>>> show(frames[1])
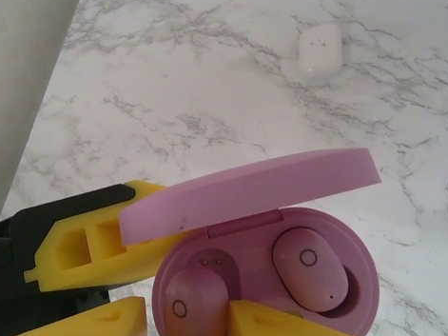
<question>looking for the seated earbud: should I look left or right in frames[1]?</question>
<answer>right</answer>
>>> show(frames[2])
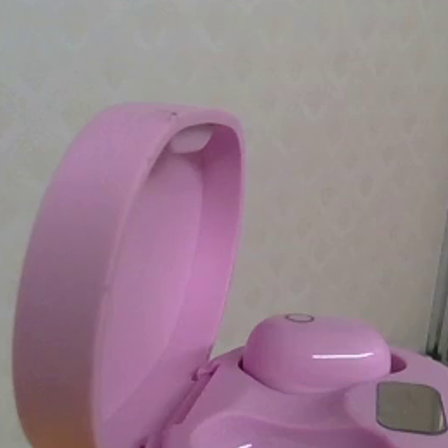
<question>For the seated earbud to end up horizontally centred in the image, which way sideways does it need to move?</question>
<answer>left</answer>
